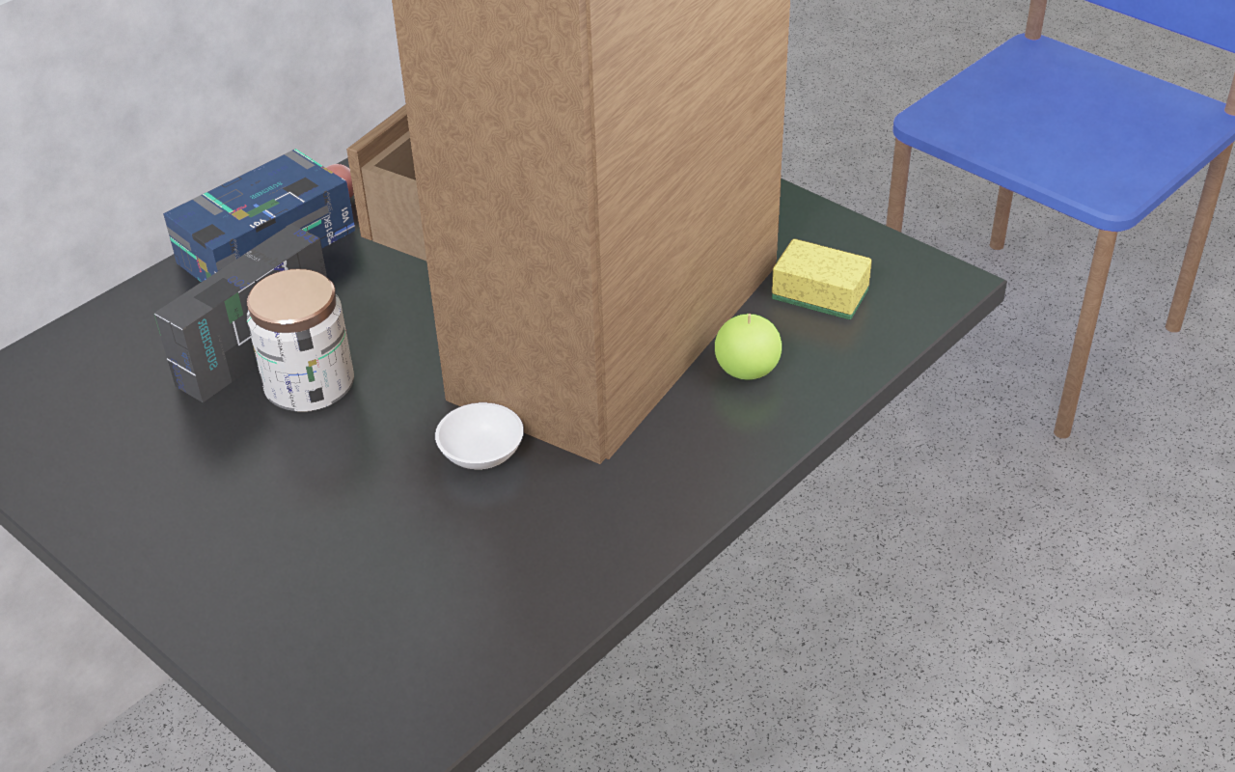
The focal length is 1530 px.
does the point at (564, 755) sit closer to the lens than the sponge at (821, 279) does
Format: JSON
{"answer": false}
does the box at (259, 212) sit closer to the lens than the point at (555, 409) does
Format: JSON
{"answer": false}
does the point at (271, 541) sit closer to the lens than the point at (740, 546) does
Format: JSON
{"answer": true}
